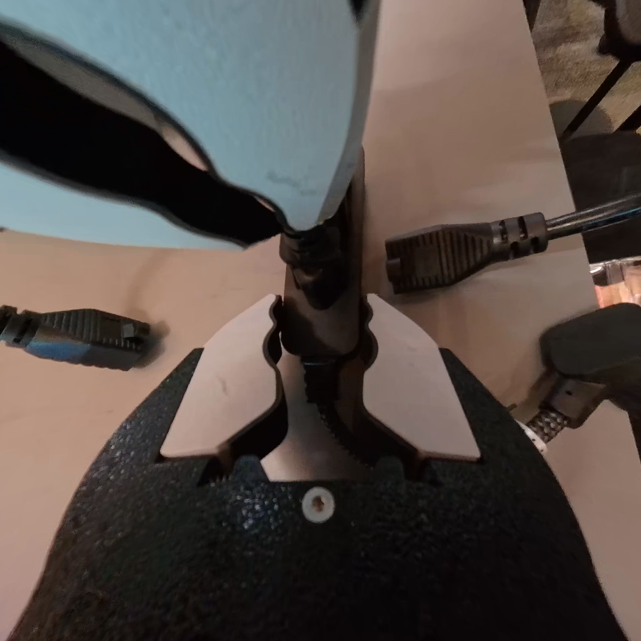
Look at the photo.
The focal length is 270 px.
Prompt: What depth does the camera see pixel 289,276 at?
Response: Approximately 0.130 meters.

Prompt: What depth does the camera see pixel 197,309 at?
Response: Approximately 0.168 meters.

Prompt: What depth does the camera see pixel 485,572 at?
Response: Approximately 0.041 meters.

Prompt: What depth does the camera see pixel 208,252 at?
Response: Approximately 0.175 meters.

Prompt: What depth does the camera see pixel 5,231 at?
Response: Approximately 0.207 meters.

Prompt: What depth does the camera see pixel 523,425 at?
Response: Approximately 0.106 meters.

